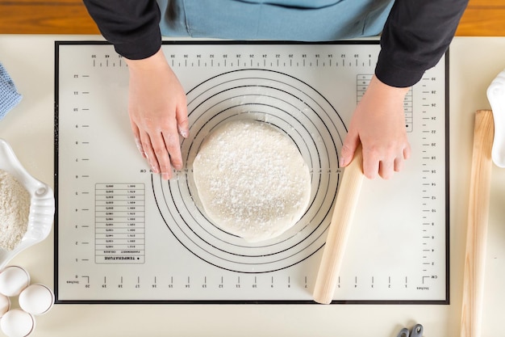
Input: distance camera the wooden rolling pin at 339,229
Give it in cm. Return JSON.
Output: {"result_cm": 103.4}
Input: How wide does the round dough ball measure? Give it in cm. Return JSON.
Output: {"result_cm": 18.0}
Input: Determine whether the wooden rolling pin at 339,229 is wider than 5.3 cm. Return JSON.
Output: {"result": false}
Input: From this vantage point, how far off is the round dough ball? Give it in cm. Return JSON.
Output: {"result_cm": 103.7}
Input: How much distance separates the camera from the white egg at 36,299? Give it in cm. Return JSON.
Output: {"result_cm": 103.4}
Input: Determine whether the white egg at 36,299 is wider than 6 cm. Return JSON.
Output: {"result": false}
